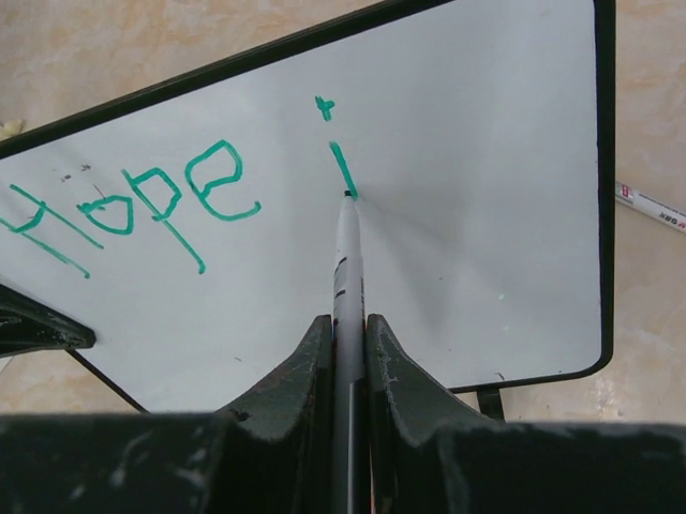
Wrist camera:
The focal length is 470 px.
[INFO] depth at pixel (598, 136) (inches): 6.7
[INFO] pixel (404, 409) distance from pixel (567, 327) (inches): 7.8
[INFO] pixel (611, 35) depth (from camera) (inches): 5.8
